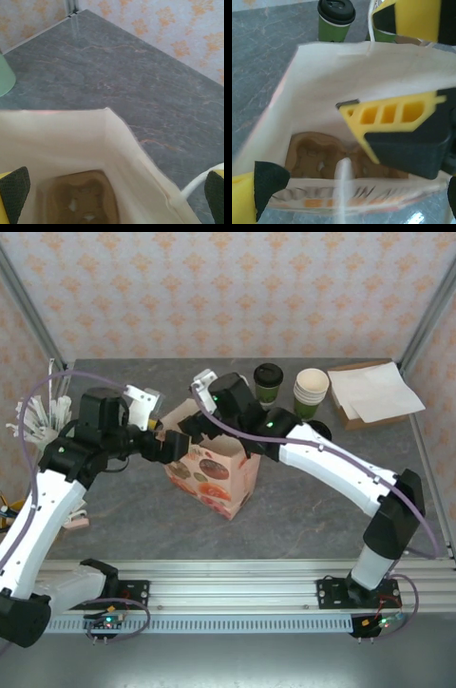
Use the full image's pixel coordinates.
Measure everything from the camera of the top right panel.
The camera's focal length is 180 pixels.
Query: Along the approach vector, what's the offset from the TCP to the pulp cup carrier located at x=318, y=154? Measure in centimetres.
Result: 19.7 centimeters
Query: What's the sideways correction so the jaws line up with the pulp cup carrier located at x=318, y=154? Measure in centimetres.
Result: left: 7.2 centimeters
